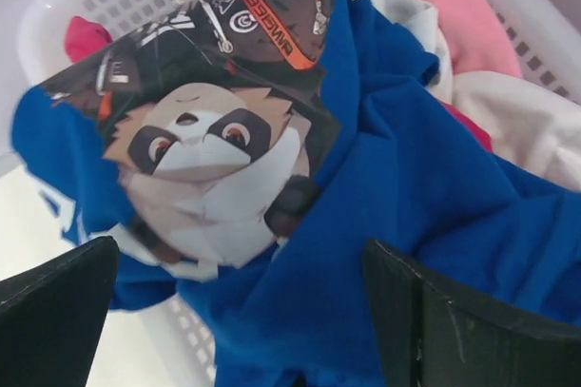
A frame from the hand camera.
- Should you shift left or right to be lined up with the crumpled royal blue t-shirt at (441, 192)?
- Right
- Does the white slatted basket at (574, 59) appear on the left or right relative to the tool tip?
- Right
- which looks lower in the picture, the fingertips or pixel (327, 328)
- Pixel (327, 328)
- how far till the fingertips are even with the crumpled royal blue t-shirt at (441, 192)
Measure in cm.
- 3.7cm
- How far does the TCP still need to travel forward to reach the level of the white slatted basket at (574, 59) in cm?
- 10.8cm
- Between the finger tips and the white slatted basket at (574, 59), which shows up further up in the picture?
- The white slatted basket at (574, 59)
